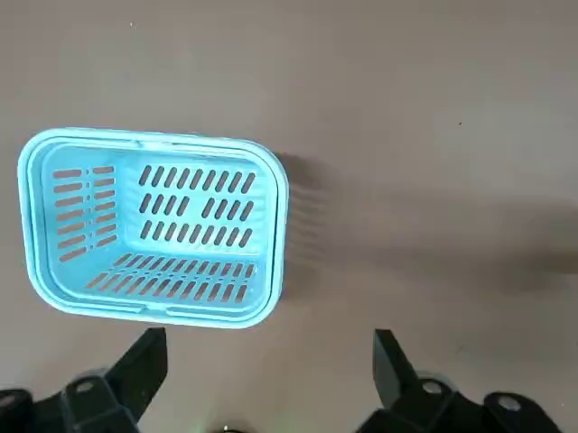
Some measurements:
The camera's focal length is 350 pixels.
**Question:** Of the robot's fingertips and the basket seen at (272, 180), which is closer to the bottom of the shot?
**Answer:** the robot's fingertips

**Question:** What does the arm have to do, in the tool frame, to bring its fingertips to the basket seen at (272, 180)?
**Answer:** 17 mm to the left, 65 mm up, 258 mm forward

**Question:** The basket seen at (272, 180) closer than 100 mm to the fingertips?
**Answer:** no

